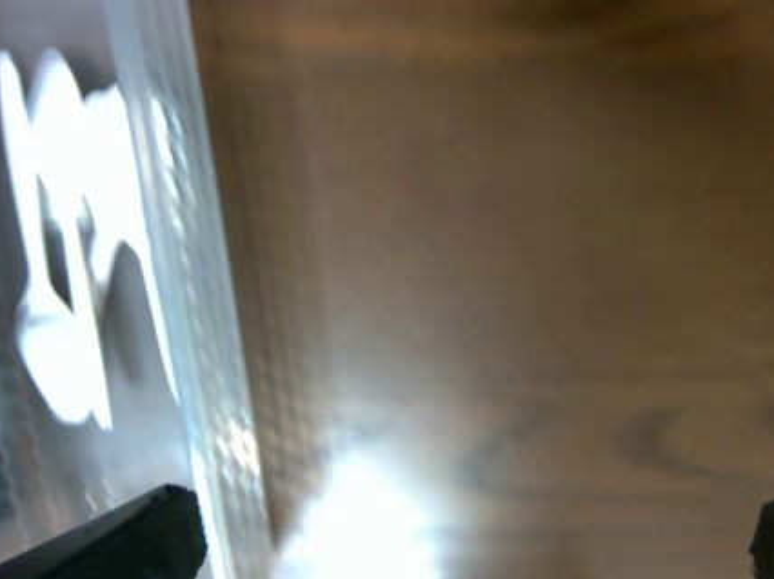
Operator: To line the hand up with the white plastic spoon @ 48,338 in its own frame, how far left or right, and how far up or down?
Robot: left: 20.3 cm; down: 5.0 cm
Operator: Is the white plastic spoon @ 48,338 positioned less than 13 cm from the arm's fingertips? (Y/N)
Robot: N
